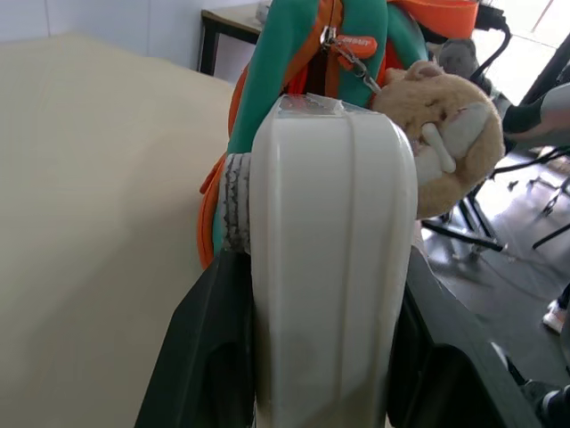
[request] From where this photo was taken, how far away is the spot at (332, 349) in cm? Number only.
[reply] 6
[request] Camera distance of the spot at (404, 315) in cm? Number only.
[reply] 6
[request] Give me the range from the camera to the spot at (414, 287). Use cm. Number only.
[reply] 6
[request] What's the length of the vector from the spot at (384, 332) to the spot at (332, 349) in cm? Number only.
[reply] 1
[request] What's the distance to the spot at (362, 364) from the camera position in cm? Number only.
[reply] 6
[request] Between the spot at (354, 341) and the spot at (404, 315), what's the distance in cm? Number only.
[reply] 1
